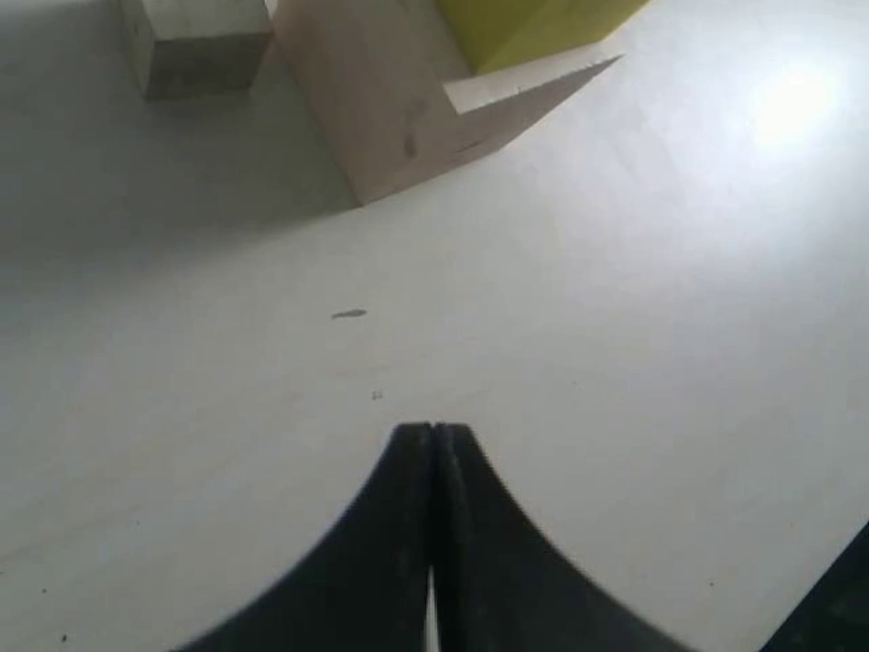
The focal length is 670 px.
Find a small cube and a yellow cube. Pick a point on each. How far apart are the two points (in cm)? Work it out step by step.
Small cube: at (194, 48), depth ~ 21.2 cm
Yellow cube: at (498, 33), depth ~ 18.3 cm
Offset across the image ~ 9.3 cm
Depth offset = 21.2 - 18.3 = 2.9 cm
Straight-line distance = sqrt(offset across the image**2 + depth offset**2) = sqrt(9.3**2 + 2.9**2) = 9.7 cm
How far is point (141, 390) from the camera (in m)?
0.21
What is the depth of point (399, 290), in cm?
26.1
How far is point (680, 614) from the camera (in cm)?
28.7
